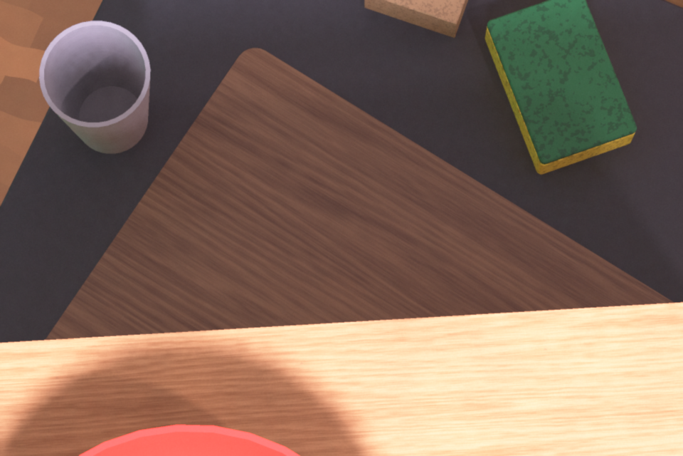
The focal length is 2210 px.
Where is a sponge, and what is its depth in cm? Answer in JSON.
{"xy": [560, 83], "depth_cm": 148.6}
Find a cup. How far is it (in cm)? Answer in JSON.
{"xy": [98, 84], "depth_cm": 150.9}
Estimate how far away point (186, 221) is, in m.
1.50
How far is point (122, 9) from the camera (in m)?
1.53
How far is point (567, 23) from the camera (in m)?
1.50
